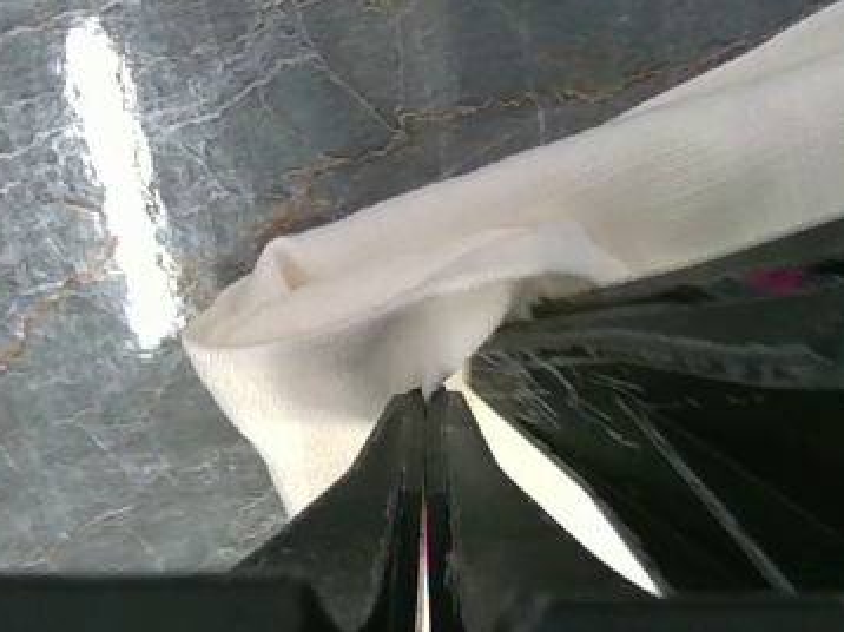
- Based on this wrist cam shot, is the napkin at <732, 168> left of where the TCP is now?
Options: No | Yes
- No
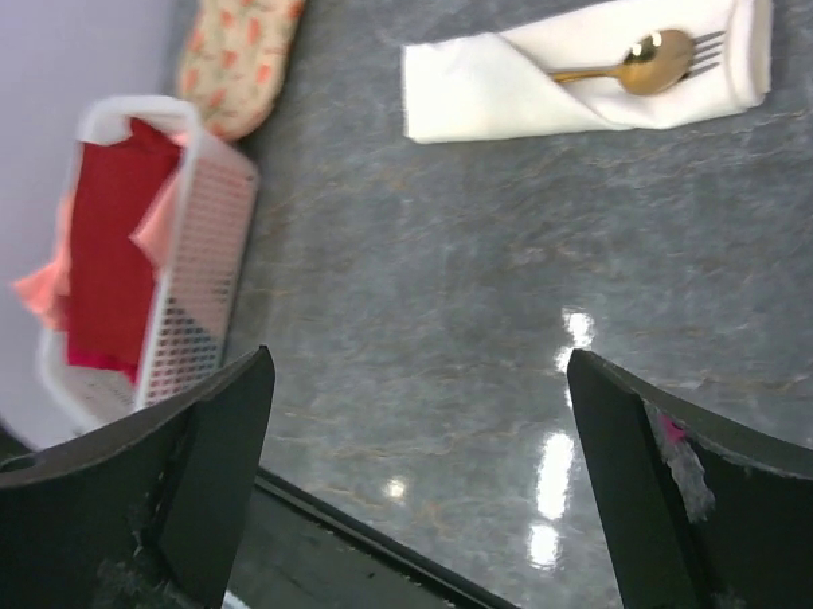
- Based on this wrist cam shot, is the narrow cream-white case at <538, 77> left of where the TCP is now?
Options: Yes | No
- No
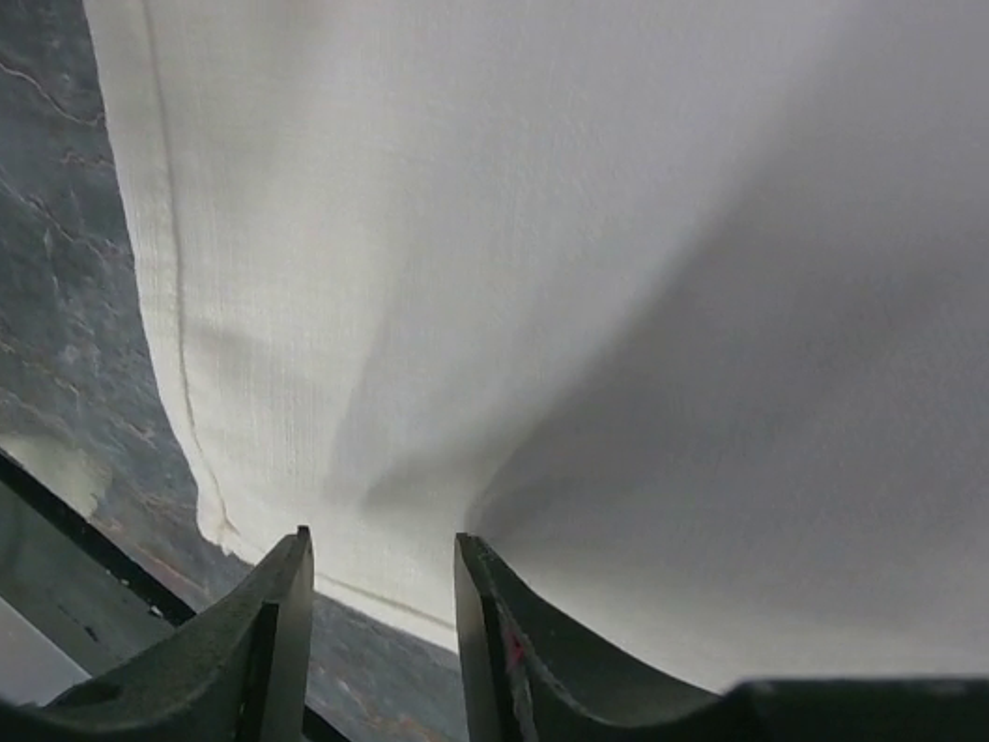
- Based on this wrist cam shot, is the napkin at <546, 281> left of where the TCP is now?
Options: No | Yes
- No
